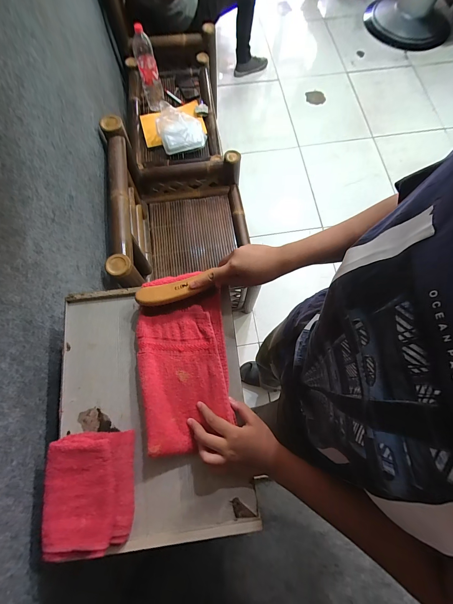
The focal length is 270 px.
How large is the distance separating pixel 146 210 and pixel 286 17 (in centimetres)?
162.9

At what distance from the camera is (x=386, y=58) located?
1.70m

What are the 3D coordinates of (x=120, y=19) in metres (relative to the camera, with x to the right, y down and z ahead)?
(-0.462, -1.235, 1.184)

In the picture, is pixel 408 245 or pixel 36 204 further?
pixel 36 204

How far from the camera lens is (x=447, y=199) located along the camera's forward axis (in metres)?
0.20

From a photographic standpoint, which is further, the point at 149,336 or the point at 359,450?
the point at 149,336

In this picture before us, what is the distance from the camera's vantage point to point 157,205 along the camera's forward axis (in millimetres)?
1176

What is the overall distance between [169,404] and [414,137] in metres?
2.10

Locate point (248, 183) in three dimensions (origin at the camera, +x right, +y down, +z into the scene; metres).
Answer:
(0.146, -0.775, 1.767)

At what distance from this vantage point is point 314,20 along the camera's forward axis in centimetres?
175.9

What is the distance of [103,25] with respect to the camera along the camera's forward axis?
1137 mm

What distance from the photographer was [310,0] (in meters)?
1.69

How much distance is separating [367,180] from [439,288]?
173.1 centimetres

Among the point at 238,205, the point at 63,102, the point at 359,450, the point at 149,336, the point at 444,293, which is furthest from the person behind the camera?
the point at 238,205

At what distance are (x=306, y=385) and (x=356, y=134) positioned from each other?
72.69 inches

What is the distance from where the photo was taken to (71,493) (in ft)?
1.24

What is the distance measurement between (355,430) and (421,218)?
18.3 cm

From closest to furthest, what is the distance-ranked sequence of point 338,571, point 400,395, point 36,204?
point 400,395 < point 36,204 < point 338,571

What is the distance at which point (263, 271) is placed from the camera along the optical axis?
43.5 cm

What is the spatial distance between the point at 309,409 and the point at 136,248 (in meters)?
0.82

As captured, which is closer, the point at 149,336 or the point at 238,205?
the point at 149,336

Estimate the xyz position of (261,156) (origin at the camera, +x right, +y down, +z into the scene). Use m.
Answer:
(0.211, -0.883, 1.646)

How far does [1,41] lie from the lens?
0.48 m
